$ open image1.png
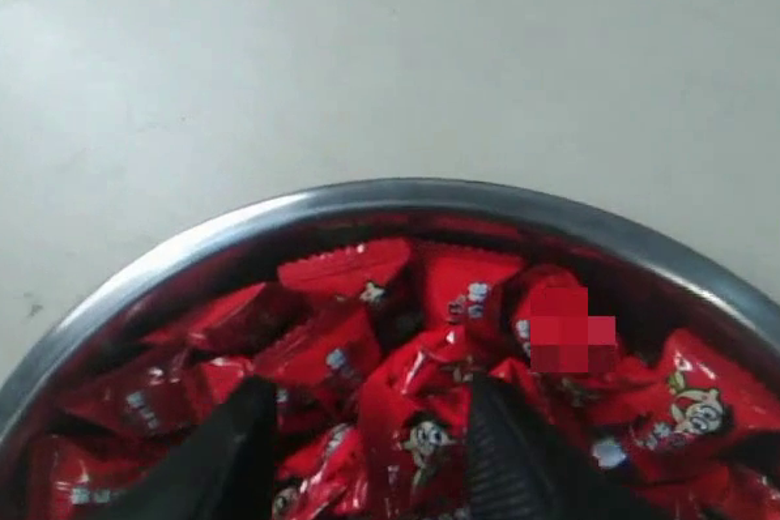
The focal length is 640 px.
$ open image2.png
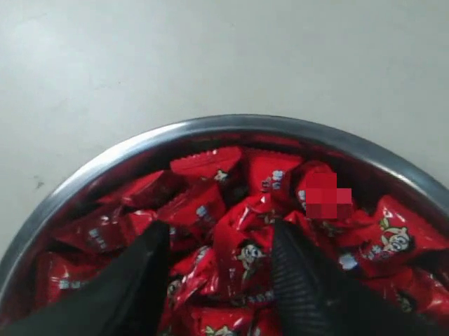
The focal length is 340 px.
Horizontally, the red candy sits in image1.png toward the left.
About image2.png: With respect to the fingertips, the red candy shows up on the left side of the frame.
